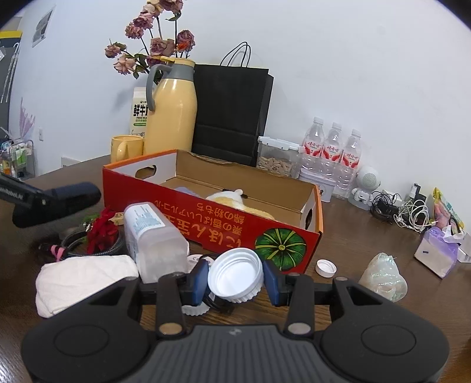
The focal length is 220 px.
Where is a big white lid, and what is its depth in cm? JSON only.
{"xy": [235, 274], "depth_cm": 13.7}
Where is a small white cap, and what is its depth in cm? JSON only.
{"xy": [325, 267], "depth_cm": 27.7}
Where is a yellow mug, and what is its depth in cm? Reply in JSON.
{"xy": [127, 147], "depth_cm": 50.1}
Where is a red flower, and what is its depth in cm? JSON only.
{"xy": [102, 230], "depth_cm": 20.0}
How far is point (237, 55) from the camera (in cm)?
60.6
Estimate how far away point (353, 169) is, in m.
0.59
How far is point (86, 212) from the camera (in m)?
0.30
